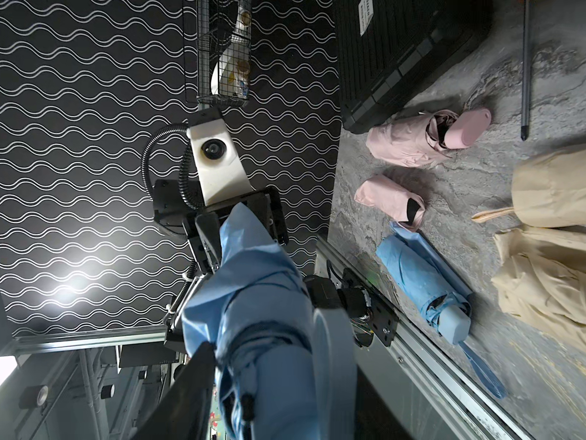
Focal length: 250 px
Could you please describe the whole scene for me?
A light blue folded item that looks like a compact umbrella is close to the camera, near the gripper. Beyond it, pink, blue and beige folded fabric items lie on a grey surface beside a black case. A robot arm and a dark wall with wavy white lines are also in view, and the picture appears turned on its side.

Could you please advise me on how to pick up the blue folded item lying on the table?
Grip it gently around its bundled middle, taking care not to snag the loose strap.

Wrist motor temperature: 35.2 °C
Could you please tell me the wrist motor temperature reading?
The wrist motor temperature is 35.2 °C.

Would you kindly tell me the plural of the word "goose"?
Geese

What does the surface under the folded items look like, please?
It is a grey surface with a mottled, stone-like pattern.

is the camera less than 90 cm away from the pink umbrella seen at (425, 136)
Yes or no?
yes

